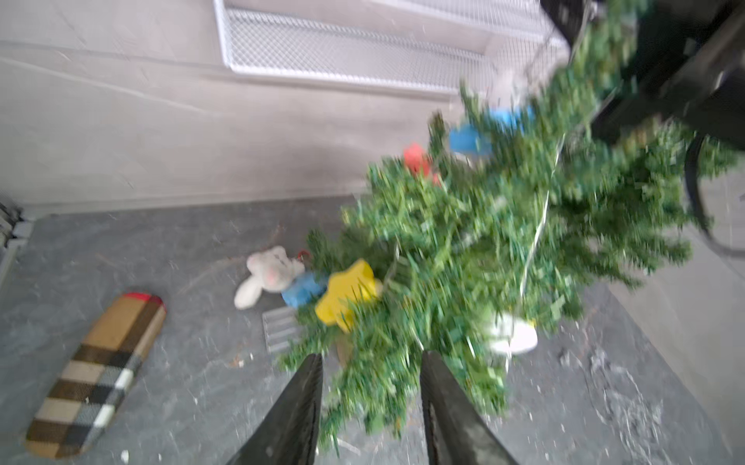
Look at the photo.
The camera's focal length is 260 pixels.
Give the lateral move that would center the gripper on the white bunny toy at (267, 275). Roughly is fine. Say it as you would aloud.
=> Left: sixteen centimetres.
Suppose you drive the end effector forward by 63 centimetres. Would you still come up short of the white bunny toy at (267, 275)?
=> No.
